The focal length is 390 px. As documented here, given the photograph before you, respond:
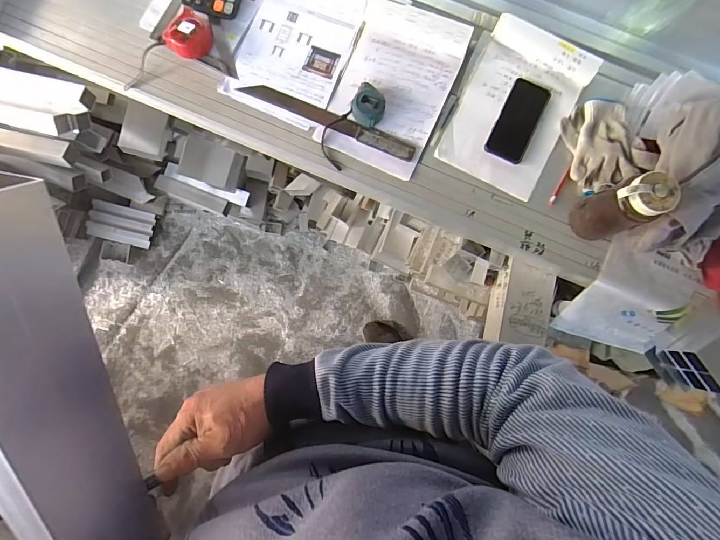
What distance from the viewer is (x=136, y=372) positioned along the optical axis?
4.355 feet

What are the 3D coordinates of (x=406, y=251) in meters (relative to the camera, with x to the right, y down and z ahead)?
(0.132, -0.053, 1.104)

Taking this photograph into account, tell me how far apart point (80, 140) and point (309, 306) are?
0.804 metres

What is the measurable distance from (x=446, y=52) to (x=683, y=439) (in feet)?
4.700

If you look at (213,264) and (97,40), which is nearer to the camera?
(97,40)

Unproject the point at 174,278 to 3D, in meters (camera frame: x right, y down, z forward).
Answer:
(-0.636, 0.029, 1.324)

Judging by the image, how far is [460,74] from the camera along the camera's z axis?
768 mm

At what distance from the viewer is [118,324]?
1.331 metres

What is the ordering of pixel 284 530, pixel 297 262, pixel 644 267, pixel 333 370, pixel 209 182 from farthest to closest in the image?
pixel 297 262
pixel 209 182
pixel 644 267
pixel 333 370
pixel 284 530

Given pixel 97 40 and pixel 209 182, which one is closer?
pixel 97 40

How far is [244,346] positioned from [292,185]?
0.567 m

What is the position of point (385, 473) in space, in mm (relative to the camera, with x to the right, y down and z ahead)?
(17, 132, 250)

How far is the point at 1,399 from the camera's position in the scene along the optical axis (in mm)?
183

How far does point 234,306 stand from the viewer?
4.352 ft

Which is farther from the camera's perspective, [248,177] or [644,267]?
[248,177]

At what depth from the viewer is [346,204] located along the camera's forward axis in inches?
46.17

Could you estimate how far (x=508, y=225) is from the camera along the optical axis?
74.6 centimetres

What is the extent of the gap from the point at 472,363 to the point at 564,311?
22.19 inches

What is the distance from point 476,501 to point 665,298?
0.735 m

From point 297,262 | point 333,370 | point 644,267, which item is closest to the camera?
point 333,370

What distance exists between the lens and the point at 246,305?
1328mm

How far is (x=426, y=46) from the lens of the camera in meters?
0.758

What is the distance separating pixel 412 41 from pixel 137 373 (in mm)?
1316
